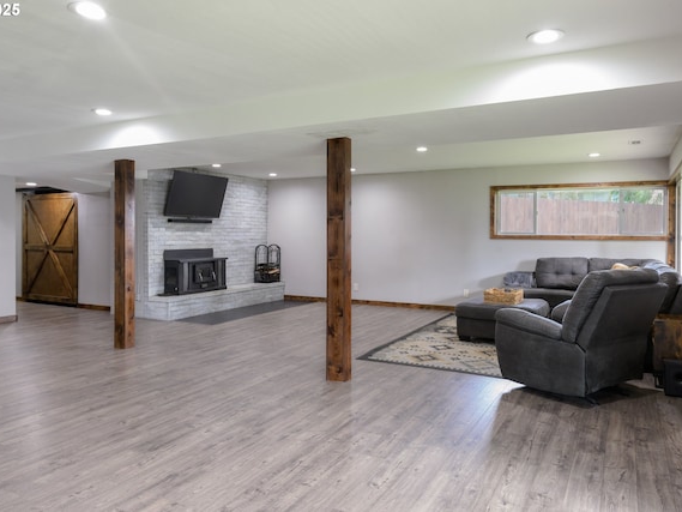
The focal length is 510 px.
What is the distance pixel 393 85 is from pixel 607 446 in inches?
112

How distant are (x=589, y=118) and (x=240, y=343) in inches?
174

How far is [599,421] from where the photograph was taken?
139 inches

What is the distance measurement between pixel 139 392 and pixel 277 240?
658 cm

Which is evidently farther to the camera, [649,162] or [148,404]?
[649,162]

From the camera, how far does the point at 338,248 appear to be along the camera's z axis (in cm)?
450

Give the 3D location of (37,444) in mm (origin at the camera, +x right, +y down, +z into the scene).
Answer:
(-1888, 1172, 3180)

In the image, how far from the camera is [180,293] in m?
8.28

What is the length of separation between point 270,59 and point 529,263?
251 inches

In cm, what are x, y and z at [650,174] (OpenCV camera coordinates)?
(471, -124, 763)

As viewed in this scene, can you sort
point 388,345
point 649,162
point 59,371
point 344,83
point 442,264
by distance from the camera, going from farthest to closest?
point 442,264, point 649,162, point 388,345, point 59,371, point 344,83

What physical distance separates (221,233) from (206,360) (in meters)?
4.51

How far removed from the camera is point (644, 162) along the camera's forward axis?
25.1 feet

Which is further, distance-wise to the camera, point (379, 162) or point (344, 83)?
point (379, 162)

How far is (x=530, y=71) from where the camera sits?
330 centimetres

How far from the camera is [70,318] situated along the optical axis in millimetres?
8194

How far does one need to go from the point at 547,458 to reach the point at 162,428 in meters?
2.46

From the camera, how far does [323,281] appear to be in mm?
10108

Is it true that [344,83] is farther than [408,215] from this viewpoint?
No

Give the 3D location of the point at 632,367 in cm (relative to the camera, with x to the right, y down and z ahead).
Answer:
(238, 91, 409)

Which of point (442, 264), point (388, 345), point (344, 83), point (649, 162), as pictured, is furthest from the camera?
point (442, 264)

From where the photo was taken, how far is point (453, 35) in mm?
2963

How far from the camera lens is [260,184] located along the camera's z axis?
34.6 ft
